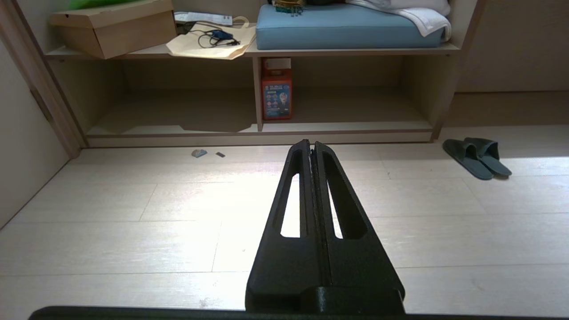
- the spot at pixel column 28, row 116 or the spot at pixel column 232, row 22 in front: spot at pixel column 28, row 116
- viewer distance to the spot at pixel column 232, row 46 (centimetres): 113
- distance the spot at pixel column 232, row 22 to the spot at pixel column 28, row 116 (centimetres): 92
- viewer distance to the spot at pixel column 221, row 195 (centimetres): 108
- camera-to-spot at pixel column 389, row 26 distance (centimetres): 107
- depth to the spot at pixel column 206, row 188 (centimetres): 111
